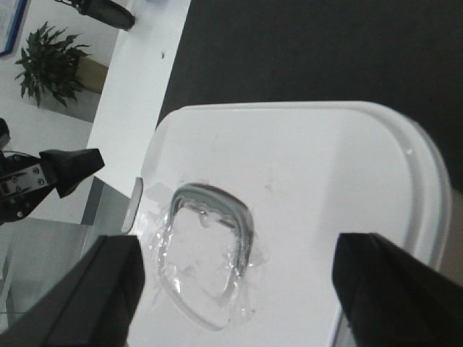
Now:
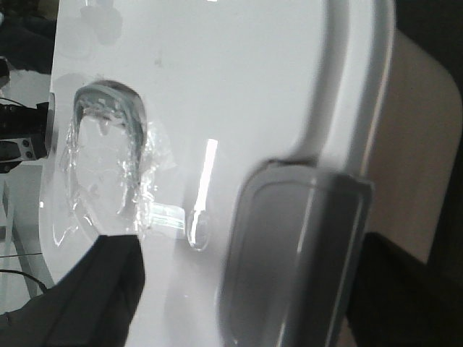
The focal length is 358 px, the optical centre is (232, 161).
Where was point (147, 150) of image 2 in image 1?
[253, 247]
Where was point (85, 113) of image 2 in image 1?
[184, 206]
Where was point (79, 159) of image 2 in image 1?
[172, 241]
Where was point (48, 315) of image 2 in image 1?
on the gripper
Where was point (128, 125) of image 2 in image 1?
[236, 226]
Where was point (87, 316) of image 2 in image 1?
on the gripper
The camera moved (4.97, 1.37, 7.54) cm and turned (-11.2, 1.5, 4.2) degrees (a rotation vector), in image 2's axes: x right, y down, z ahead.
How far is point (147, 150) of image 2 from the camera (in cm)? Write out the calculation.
In image 1: (253, 247)
Lens distortion: small
Without the rotation = (253, 247) rotated by (11.2, -1.5, -4.2) degrees = (247, 174)
Disparity in x = 247 - 147 = 100 px
Pixels from centre = 247 - 232 = 15 px
Depth = (focal length * move right - pixels from centre * move ahead) / disparity = (358 * 4.97 - 15 * 7.54) / 100 = (1779.26 - 113.1) / 100 = 1666.16 / 100 = 16.7 cm
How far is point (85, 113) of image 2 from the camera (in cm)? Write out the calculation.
In image 1: (184, 206)
Lens distortion: small
Without the rotation = (184, 206) rotated by (11.2, -1.5, -4.2) degrees = (176, 140)
Disparity in x = 176 - 85 = 91 px
Pixels from centre = 176 - 232 = -56 px
Depth = (focal length * move right - pixels from centre * move ahead) / disparity = (358 * 4.97 - (-56) * 7.54) / 91 = (1779.26 - (-422.24)) / 91 = 2201.5 / 91 = 24.2 cm
